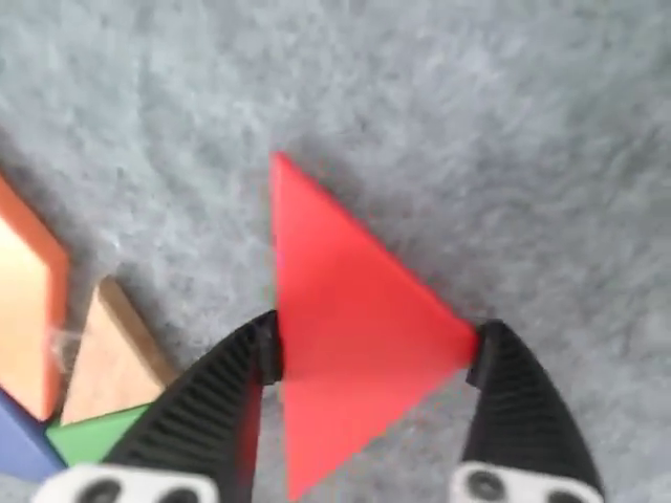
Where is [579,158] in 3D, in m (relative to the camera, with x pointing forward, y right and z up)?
(0.099, 0.052, 0.018)

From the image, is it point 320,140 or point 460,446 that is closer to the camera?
point 320,140

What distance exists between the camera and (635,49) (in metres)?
0.09

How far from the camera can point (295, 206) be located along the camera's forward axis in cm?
9.9

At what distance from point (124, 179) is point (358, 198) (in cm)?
5.1

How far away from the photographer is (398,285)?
4.13 inches

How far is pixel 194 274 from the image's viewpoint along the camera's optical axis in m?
0.12

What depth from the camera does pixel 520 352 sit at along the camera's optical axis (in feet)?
0.34

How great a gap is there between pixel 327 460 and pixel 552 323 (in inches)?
2.71

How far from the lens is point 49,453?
131 millimetres

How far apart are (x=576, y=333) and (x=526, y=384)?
0.03 metres

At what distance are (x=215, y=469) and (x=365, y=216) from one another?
0.06 m

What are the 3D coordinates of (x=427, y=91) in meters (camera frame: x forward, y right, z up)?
(0.095, 0.019, 0.031)

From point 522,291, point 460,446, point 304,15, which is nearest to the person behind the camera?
point 304,15

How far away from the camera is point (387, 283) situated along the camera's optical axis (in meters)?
0.10

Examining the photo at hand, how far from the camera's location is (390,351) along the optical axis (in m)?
0.11

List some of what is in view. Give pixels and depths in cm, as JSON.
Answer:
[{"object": "red triangle", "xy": [336, 314], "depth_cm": 10.9}]

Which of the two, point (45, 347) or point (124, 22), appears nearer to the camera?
point (124, 22)
